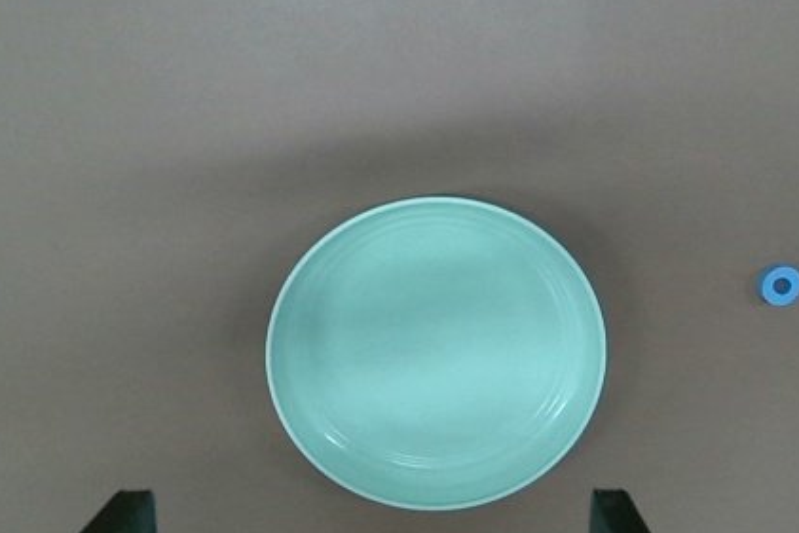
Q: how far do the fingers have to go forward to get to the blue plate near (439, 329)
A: 279 mm along the approach axis.
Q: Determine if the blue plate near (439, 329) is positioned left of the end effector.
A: No.
